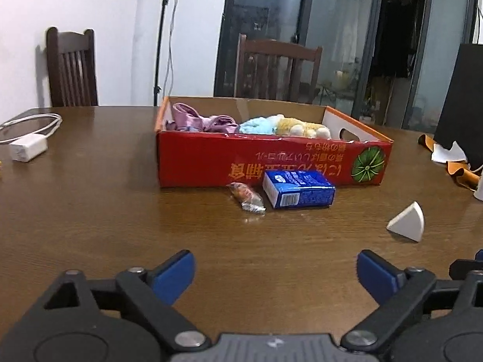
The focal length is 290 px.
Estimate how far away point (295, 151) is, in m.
0.362
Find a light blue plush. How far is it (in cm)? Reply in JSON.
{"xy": [257, 125], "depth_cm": 45.8}
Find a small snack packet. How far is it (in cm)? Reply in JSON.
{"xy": [247, 196], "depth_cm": 32.2}
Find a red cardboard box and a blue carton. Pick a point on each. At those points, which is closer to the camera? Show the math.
Red cardboard box: at (270, 163), depth ≈ 36.1 cm
Blue carton: at (298, 190), depth ≈ 32.8 cm
Comparison: 32.8 < 36.1
Closer: blue carton
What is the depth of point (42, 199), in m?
0.265
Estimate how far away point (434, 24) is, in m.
2.068
